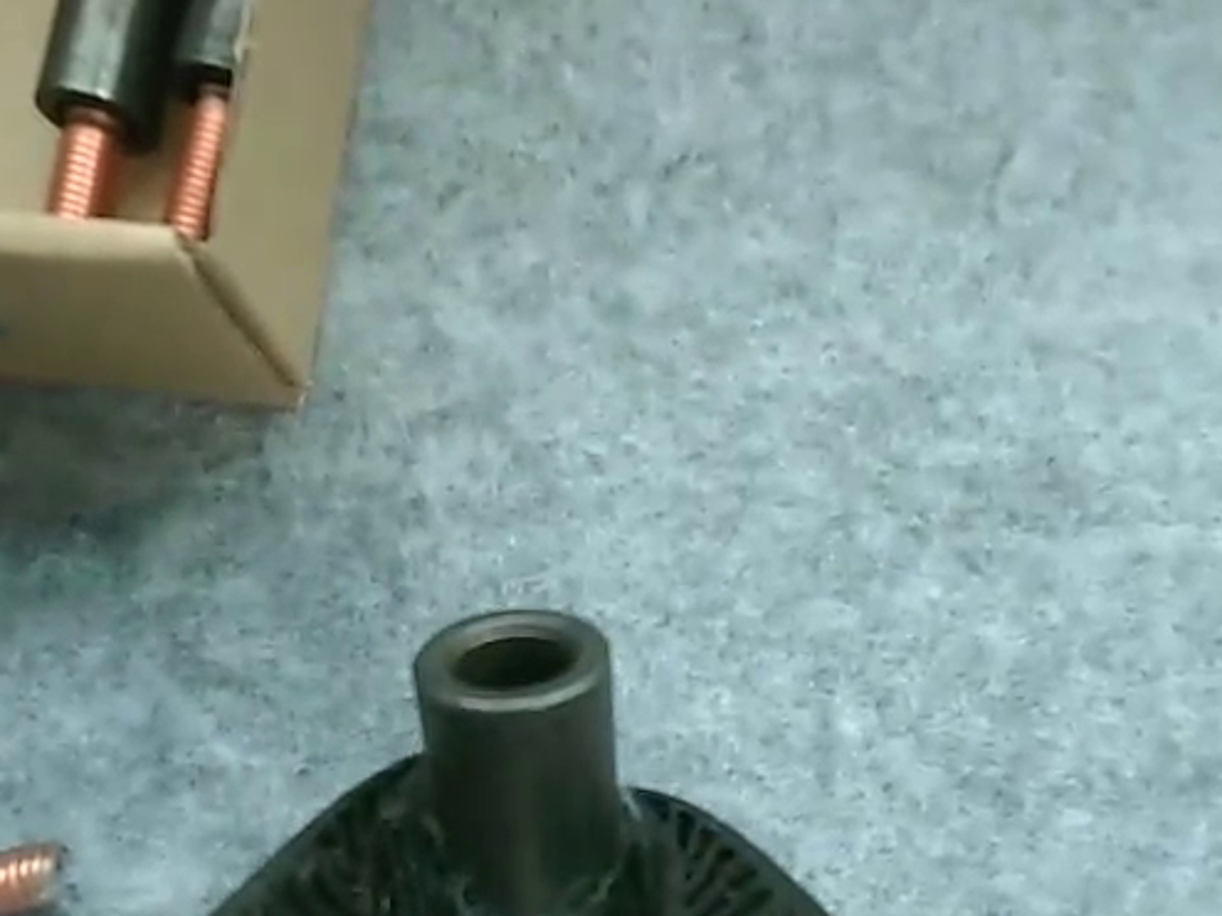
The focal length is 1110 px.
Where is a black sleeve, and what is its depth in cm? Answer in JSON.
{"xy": [512, 764], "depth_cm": 10.1}
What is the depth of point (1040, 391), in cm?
17.7
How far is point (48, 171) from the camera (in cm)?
18.0
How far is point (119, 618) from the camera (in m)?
0.17
